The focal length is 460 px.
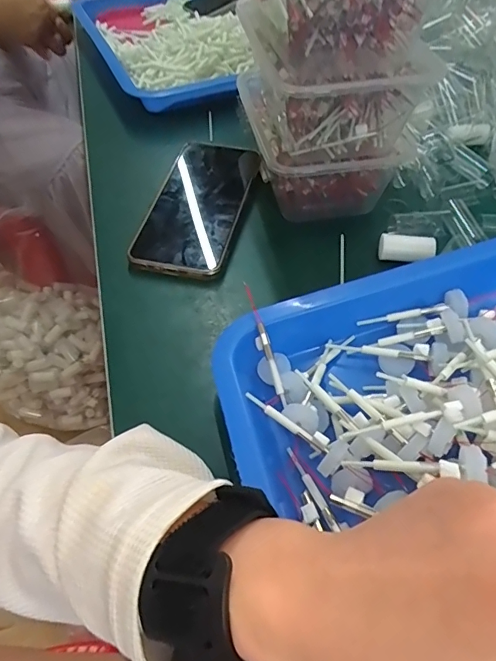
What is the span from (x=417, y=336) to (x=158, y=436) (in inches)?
6.62

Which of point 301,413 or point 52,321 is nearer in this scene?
point 301,413

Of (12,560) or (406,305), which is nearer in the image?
(12,560)

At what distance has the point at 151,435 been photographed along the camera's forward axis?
251mm

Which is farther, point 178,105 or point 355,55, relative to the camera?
point 178,105

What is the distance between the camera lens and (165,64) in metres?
0.532

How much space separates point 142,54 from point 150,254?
33.3 cm

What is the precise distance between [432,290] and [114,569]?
0.810ft

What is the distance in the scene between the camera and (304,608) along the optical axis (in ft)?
0.467

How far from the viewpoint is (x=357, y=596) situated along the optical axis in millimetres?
136

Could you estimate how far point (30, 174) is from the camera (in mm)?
757

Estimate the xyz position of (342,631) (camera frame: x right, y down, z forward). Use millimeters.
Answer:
(27, 86, 133)

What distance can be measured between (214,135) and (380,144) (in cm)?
21.1

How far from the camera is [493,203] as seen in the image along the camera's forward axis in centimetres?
41.3

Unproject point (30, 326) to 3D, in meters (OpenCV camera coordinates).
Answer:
(-0.424, -0.009, 0.900)

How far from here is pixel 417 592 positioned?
0.415 ft

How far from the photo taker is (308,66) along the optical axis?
0.331 m

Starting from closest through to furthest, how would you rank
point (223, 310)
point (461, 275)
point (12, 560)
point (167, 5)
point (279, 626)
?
point (279, 626) → point (12, 560) → point (461, 275) → point (223, 310) → point (167, 5)

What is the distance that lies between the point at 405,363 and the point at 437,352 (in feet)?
0.071

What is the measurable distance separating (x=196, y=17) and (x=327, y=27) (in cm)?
41.3

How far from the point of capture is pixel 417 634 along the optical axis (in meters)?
0.121

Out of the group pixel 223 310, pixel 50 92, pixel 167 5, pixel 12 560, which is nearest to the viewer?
pixel 12 560

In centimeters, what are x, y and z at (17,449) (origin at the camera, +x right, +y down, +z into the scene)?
(-11.7, 6.1, 23.5)
